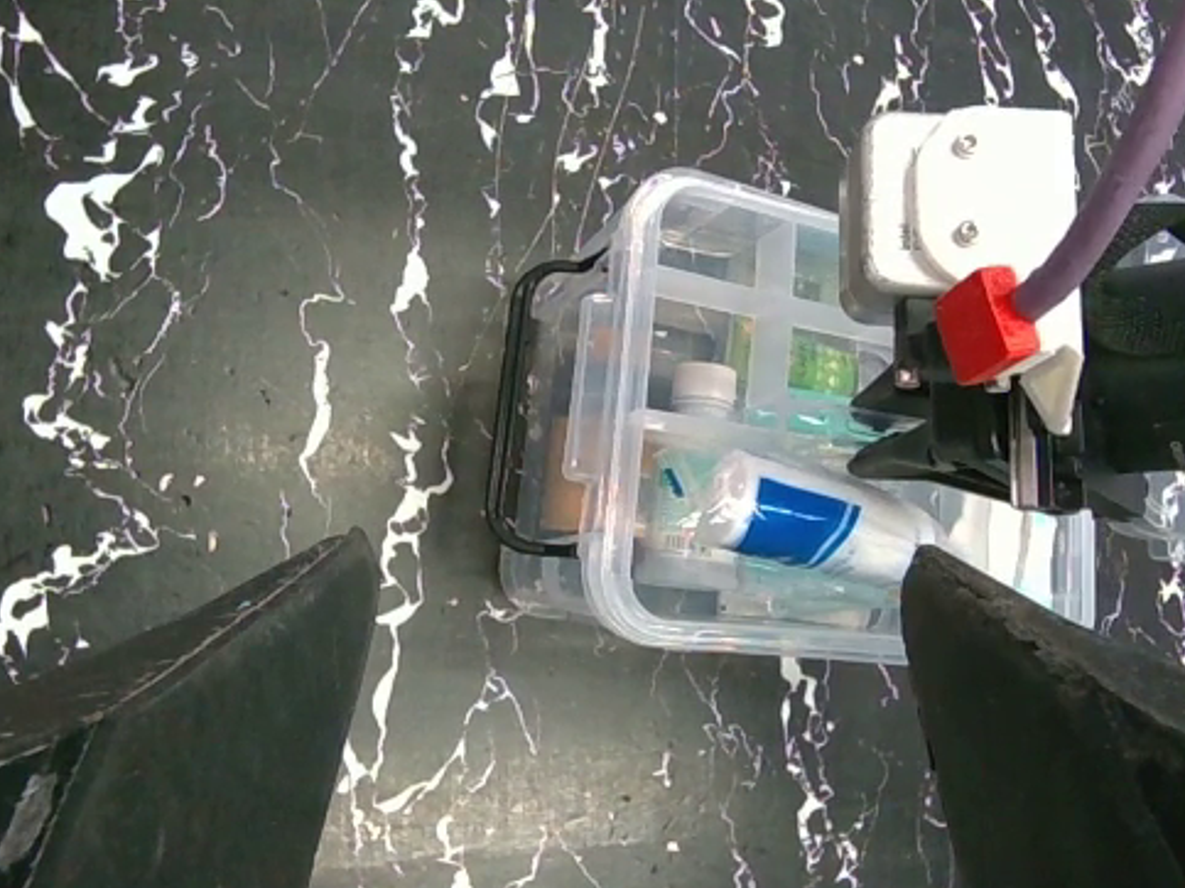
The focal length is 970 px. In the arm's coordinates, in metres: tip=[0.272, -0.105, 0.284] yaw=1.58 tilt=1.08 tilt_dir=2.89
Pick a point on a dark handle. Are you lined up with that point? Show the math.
Dark handle: pixel (511, 374)
Where the gripper would land if lowered vertically: (352, 570)
Error right in the picture ≈ 0.060 m
Error up in the picture ≈ 0.083 m
Picture right, in the arm's axes = (cos(yaw), sin(yaw)) = (cos(1.58), sin(1.58)) = (-0.009, 1.000)
Picture up, in the arm's axes = (-sin(yaw), cos(yaw)) = (-1.000, -0.009)
Move = error right · picture right + error up · picture up = 0.060 · (-0.009, 1.000) + 0.083 · (-1.000, -0.009) = (-0.084, 0.059) m
Target = tip + move = (0.272, -0.105) + (-0.084, 0.059) = (0.188, -0.046) m
Length of the move = √((-0.084)² + 0.059²) = 0.103 m
Lined up (within 0.02 m)? 0.103 ≥ 0.02, so no
